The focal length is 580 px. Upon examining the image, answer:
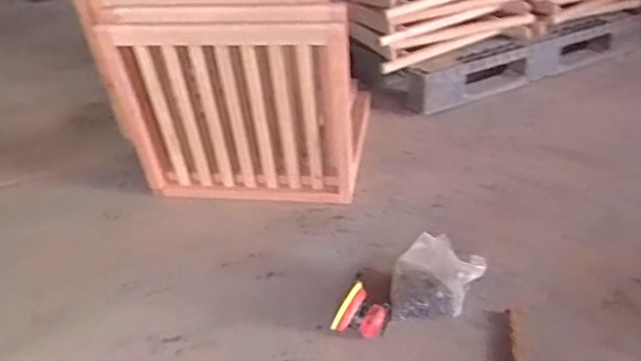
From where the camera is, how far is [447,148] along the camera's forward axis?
1784mm

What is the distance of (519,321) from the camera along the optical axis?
1193 millimetres

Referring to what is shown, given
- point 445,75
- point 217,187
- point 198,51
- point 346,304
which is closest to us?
point 346,304

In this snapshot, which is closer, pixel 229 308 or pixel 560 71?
pixel 229 308

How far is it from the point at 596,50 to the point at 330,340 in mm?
1582

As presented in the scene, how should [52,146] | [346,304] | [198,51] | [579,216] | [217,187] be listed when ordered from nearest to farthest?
[346,304], [198,51], [579,216], [217,187], [52,146]

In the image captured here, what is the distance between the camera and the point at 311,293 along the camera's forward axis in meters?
1.349

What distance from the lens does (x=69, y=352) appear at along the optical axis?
1.233 m

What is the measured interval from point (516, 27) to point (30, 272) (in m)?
1.705

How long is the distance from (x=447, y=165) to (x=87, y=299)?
40.29 inches

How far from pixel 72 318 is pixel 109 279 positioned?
12.3 cm

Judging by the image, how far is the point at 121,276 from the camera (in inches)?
55.07

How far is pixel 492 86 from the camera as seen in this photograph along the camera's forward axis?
2040 mm

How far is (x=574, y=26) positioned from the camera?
2073 mm

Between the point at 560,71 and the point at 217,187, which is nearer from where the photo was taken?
the point at 217,187

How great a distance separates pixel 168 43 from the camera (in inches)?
54.41

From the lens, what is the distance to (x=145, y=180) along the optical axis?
175.1cm

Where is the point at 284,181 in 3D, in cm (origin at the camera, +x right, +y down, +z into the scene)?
(-10.5, 0.4, 170.0)

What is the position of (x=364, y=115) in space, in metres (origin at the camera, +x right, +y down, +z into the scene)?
(0.153, -0.228, 2.038)

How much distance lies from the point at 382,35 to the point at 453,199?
29.94 inches

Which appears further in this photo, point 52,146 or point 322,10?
point 52,146

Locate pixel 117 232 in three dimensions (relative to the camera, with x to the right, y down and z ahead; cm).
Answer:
(-53.1, 13.7, 153.1)

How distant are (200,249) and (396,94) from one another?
0.970 metres
